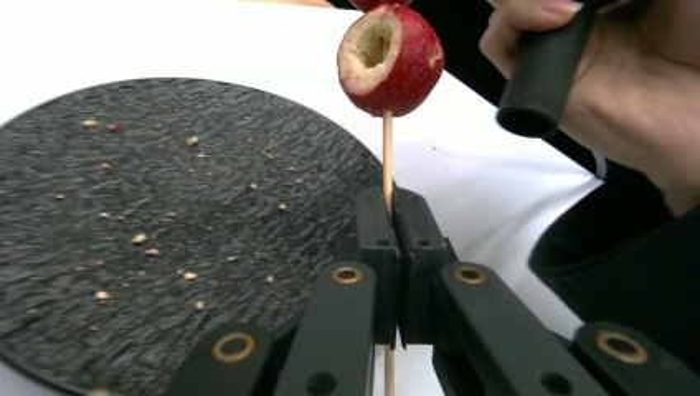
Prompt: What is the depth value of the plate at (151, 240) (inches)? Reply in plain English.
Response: I'd say 6.4in.

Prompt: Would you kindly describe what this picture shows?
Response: A black gripper holds a thin wooden stick with red fruit on it, one piece having a hollow in its pale flesh, beside a dark plate scattered with crumbs, while a person's hand holds a black cylindrical handle.

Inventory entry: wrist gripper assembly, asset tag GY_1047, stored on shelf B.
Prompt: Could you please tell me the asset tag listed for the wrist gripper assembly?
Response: The asset tag listed is GY_1047.

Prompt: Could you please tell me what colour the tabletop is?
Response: White

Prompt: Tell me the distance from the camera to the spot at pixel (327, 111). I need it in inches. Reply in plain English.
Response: About 12.6in.

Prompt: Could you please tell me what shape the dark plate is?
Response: The dark plate is round.

